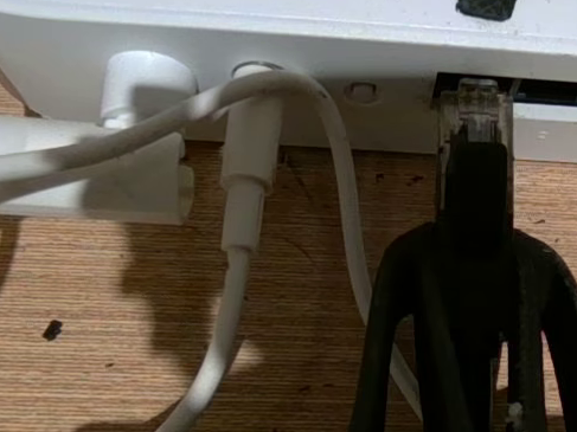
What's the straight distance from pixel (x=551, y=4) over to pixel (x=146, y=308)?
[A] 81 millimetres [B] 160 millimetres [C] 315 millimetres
A

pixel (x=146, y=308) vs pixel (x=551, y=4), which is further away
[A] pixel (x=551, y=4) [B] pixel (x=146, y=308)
B

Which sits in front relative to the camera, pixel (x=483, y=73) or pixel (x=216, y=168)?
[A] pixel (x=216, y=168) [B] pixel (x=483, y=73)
B

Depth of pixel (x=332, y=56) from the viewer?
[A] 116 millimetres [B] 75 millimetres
A

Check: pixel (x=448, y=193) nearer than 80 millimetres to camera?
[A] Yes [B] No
B

